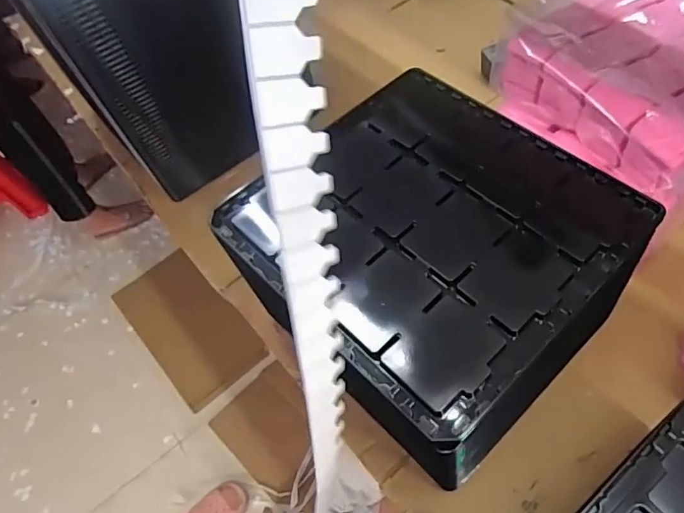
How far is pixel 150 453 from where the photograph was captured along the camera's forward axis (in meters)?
1.493

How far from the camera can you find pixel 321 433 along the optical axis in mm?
330

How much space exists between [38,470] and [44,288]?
24.44 inches

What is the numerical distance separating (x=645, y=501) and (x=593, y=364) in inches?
9.44

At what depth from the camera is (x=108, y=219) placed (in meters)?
1.914

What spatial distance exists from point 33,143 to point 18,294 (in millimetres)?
540

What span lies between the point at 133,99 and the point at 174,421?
0.980 metres

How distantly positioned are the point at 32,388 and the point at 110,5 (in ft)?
4.317

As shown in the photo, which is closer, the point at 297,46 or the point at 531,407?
the point at 297,46

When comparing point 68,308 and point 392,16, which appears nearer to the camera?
point 392,16

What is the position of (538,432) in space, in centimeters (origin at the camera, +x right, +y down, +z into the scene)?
(24.5, 21.9, 59.3)

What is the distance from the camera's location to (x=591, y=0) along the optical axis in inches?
28.34

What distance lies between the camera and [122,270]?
187.9 centimetres

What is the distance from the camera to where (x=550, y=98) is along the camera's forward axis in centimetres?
70.1

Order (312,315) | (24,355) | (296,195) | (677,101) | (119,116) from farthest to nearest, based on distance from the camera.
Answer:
(24,355)
(119,116)
(677,101)
(312,315)
(296,195)

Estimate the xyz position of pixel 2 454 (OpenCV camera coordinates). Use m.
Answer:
(-0.939, 0.565, 1.580)

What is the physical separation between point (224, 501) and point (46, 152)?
1.152 meters

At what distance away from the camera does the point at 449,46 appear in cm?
105.6

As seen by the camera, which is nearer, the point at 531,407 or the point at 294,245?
the point at 294,245

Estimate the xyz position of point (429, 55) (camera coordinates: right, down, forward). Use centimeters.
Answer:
(18.5, -41.0, 105.3)

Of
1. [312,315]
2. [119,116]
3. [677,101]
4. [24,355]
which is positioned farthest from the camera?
[24,355]

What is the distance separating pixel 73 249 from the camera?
1991mm

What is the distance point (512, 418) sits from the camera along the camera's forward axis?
604 millimetres
